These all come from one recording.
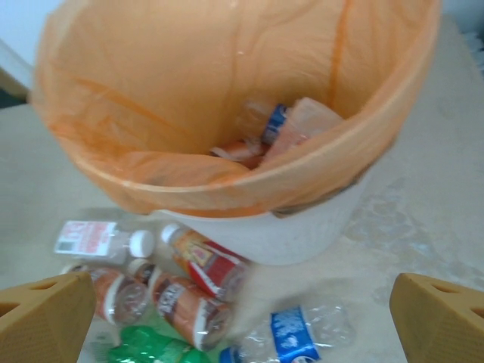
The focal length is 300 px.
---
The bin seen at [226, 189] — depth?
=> 13.8 cm.
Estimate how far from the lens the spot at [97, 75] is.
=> 26.1 cm.
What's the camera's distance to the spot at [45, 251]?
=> 51.3 cm.
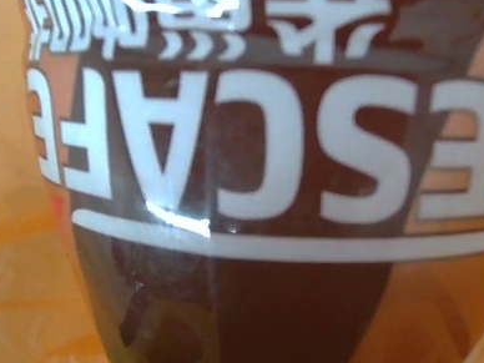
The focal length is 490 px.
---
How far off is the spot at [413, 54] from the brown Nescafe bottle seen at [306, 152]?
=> 1.4 cm.
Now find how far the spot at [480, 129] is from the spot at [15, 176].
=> 13.8 cm.
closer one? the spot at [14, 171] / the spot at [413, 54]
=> The spot at [413, 54].
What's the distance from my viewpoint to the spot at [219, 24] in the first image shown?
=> 33.2 cm.
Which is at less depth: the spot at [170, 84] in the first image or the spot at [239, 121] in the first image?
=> The spot at [170, 84] in the first image.
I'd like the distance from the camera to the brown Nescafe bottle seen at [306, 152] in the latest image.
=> 4.6 cm.
